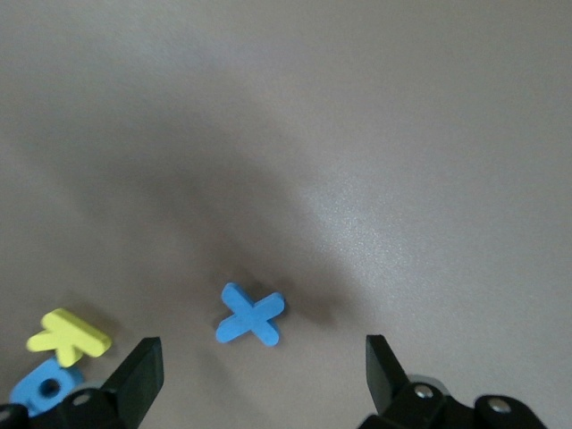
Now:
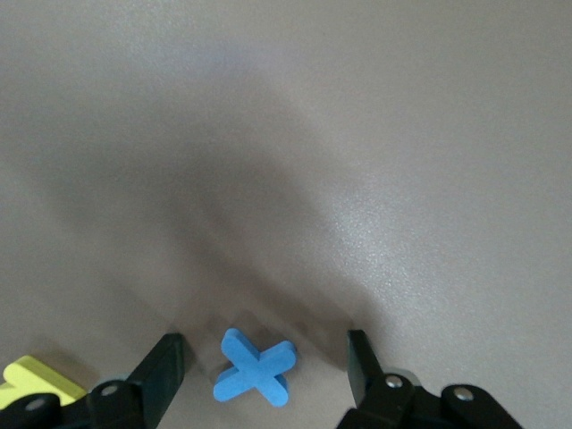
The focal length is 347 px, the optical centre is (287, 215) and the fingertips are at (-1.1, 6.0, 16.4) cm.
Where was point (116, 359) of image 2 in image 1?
[134, 311]
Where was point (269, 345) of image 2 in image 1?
[262, 296]
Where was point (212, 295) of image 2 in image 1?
[213, 255]
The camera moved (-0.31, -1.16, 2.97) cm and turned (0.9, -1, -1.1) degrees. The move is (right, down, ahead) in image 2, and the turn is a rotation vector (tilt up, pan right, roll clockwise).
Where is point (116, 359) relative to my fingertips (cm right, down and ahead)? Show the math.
Same point in image 1: (134, 311)
Lens distortion: small
Corrected for the turn = (134, 311) rotated by (-0.9, 1, 1.1) degrees = (139, 313)
Shift in y = 313 − 359 = -46 px
Pixels from centre = 313 − 215 = 98 px
Depth = (focal length × move down − pixels from centre × move ahead) ÷ shift = (347 × (-1.16) − 98 × 2.97) ÷ (-46) = (-402.52 − 291.06) ÷ (-46) = -693.58 ÷ (-46) = 15.1 cm
Right of the camera = (x − centre x) × depth ÷ focal length = (116 − 287) × 15.1 ÷ 347 = -7.4 cm
Down from the camera = (y − centre y) × depth ÷ focal length = (359 − 215) × 15.1 ÷ 347 = 6.3 cm
Offset = (right, down, depth) − fingertips = (-7.4, 6.3, 15.1) − (-1.1, 6.0, 16.4) = (-6.3, 0.3, -1.3) cm
Between the fingers? no
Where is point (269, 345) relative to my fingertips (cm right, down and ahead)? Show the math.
Same point in image 1: (262, 296)
Lens distortion: small
Corrected for the turn = (262, 296) rotated by (-0.9, 1, 1.1) degrees = (266, 301)
Shift in y = 301 − 345 = -44 px
Pixels from centre = 301 − 215 = 86 px
Depth = (focal length × move down − pixels from centre × move ahead) ÷ shift = (347 × (-1.16) − 86 × 2.97) ÷ (-44) = (-402.52 − 255.42) ÷ (-44) = -657.94 ÷ (-44) = 15.0 cm
Right of the camera = (x − centre x) × depth ÷ focal length = (269 − 287) × 15.0 ÷ 347 = -0.8 cm
Down from the camera = (y − centre y) × depth ÷ focal length = (345 − 215) × 15.0 ÷ 347 = 5.6 cm
Offset = (right, down, depth) − fingertips = (-0.8, 5.6, 15.0) − (-1.1, 6.0, 16.4) = (0.3, -0.4, -1.4) cm
Between the fingers? yes
